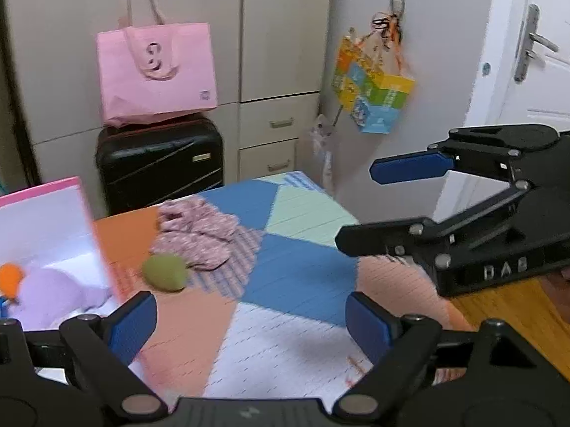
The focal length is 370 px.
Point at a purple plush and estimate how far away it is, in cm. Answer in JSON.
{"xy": [48, 295], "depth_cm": 33.2}
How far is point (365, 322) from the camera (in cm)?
11.8
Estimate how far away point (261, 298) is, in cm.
39.5
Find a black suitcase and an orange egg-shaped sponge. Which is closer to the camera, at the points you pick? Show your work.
Black suitcase: pixel (175, 158), depth ≈ 98.6 cm
Orange egg-shaped sponge: pixel (10, 275), depth ≈ 34.3 cm
Compare the depths: 34.3 < 98.6
Closer: orange egg-shaped sponge
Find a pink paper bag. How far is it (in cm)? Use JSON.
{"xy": [156, 71], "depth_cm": 93.6}
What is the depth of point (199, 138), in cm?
99.9
